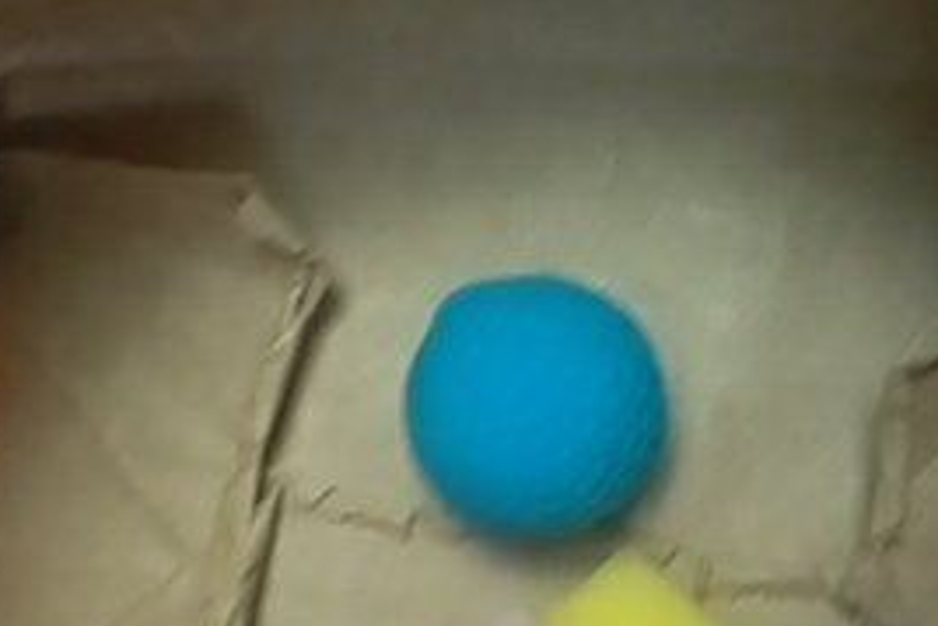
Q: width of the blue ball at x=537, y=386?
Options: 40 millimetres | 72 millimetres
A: 40 millimetres
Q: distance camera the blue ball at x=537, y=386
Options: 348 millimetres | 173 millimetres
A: 173 millimetres
